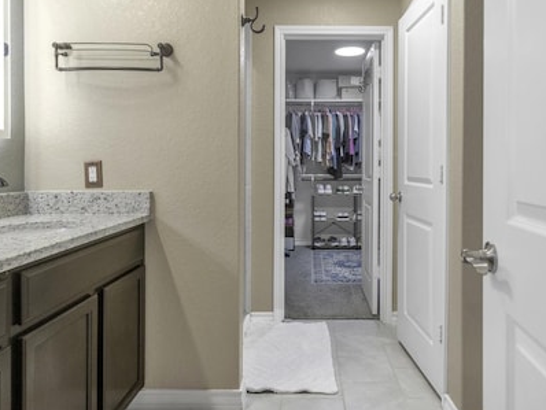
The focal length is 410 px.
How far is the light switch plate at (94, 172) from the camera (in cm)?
189.0
